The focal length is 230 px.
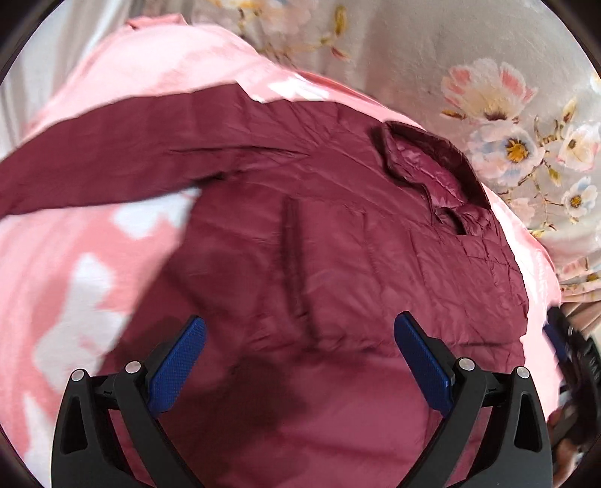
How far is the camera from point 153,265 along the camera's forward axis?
0.15 m

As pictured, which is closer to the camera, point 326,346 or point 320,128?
point 326,346

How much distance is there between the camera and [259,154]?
21.9 centimetres

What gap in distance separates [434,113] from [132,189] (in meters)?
0.52

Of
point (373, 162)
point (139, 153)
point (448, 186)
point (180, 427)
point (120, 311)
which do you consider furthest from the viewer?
point (448, 186)

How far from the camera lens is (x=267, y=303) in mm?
154

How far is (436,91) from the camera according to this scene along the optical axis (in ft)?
1.03

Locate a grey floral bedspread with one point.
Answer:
(488, 94)

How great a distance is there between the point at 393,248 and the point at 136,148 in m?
0.28

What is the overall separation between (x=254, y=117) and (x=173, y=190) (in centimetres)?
12.4

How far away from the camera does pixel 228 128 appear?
0.21m

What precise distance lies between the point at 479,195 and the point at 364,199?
0.26 metres

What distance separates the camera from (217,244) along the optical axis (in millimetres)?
163

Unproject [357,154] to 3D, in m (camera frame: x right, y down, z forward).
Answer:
(0.072, -0.126, 0.276)

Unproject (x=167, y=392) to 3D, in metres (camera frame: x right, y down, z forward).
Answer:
(-0.050, 0.052, 0.064)

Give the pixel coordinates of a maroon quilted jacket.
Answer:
(319, 233)

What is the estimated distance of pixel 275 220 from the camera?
18.8 cm

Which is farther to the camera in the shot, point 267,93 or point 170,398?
point 267,93

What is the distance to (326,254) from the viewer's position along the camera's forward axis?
18.7 cm
